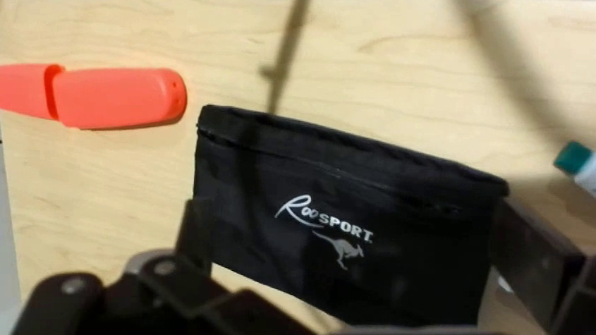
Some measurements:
The red-orange case located at (120, 97) has a depth from the camera of thirty-four centimetres.
The black purse located at (347, 209) has a depth from the camera of twenty-six centimetres.
The spot at pixel (22, 89) has a depth from the camera of thirty-nine centimetres.
The spot at pixel (97, 241) has a depth from the camera of forty-two centimetres.
The spot at pixel (116, 132) has a depth from the camera of thirty-eight centimetres.
The spot at pixel (396, 306) has a depth from the camera of twenty-five centimetres.
Comparing how far the spot at pixel (235, 77) and the spot at pixel (58, 130) are from the camera, the farther is the spot at pixel (58, 130).
